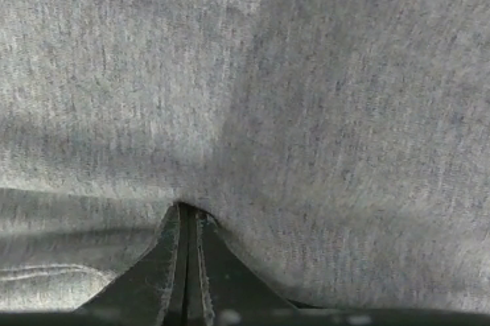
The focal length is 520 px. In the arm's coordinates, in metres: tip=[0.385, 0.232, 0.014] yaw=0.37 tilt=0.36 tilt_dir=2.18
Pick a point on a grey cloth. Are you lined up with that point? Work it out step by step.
Grey cloth: pixel (337, 40)
Going straight down, the gripper lands at: (189, 214)
Error right in the picture ≈ 0.035 m
Error up in the picture ≈ 0.053 m
Picture right, in the arm's axes = (cos(yaw), sin(yaw)) = (cos(0.37), sin(0.37)) = (0.932, 0.362)
Picture up, in the arm's axes = (-sin(yaw), cos(yaw)) = (-0.362, 0.932)
Move = error right * picture right + error up * picture up = 0.035 * (0.932, 0.362) + 0.053 * (-0.362, 0.932) = (0.013, 0.062) m
Target = tip + move = (0.385, 0.232) + (0.013, 0.062) = (0.398, 0.294) m
Length of the move = sqrt(0.013^2 + 0.062^2) = 0.063 m
Lined up (within 0.02 m)? 0.063 >= 0.02, so no
